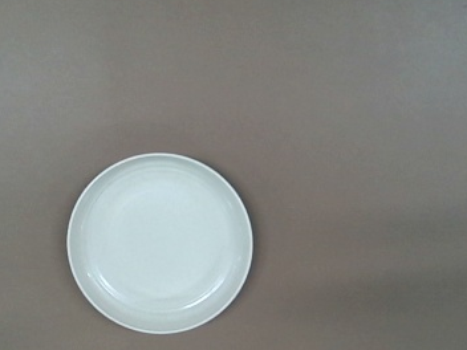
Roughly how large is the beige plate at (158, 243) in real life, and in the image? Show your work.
Actual size ≈ 19.9 cm
Edge pixels: (66, 243), (252, 243)
Size in the image = 252 - 66 = 186 px
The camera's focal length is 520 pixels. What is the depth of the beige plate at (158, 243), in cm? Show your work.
Depth = focal length · actual size / size in the image = 520 · 19.9 / 186 = 55.6 cm
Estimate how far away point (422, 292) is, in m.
0.578
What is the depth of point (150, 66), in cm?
54.2
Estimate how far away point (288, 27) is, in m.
0.532
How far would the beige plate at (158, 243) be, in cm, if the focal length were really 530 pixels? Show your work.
Depth = focal length · actual size / size in the image = 530 · 19.9 / 186 = 56.7 cm
